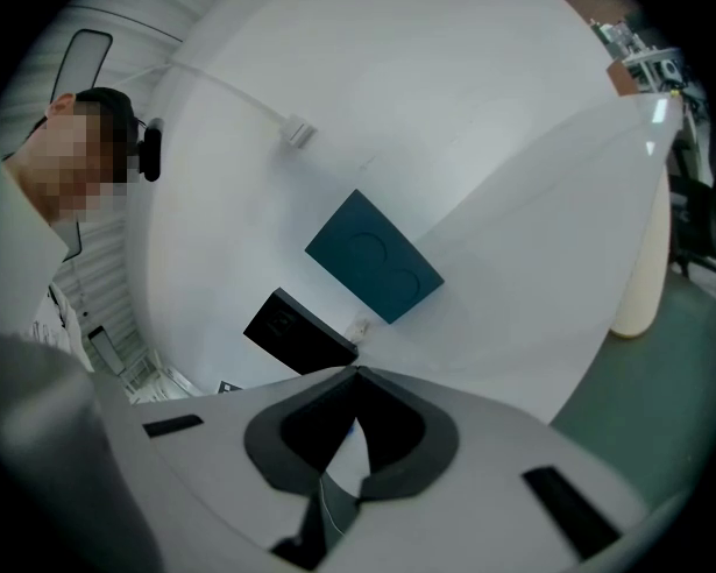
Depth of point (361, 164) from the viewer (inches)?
19.7 in
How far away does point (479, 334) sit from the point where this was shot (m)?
0.191 m
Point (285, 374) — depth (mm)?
1033 mm
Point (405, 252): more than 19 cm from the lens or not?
yes
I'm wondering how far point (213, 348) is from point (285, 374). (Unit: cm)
64.4 cm
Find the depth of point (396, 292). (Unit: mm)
340 mm
